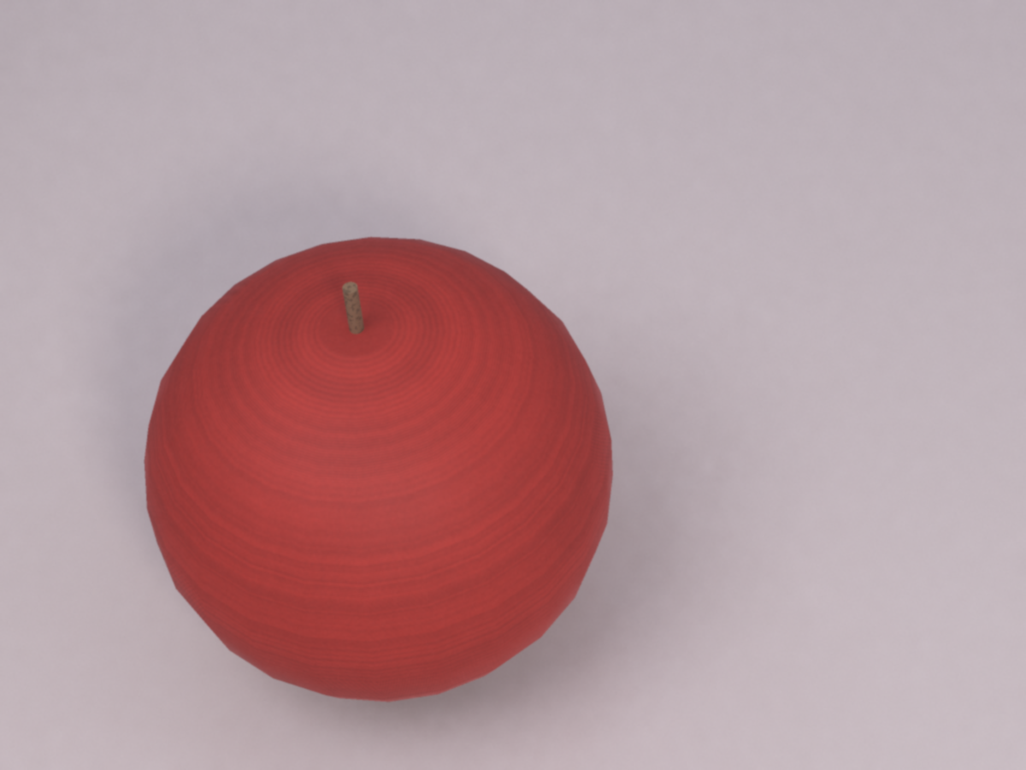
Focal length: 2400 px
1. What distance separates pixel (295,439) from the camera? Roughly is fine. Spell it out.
fifteen inches
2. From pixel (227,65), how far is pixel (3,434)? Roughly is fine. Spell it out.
four inches
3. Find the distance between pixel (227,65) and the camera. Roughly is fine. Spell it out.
twenty-two inches
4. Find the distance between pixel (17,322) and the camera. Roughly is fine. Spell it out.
twenty inches
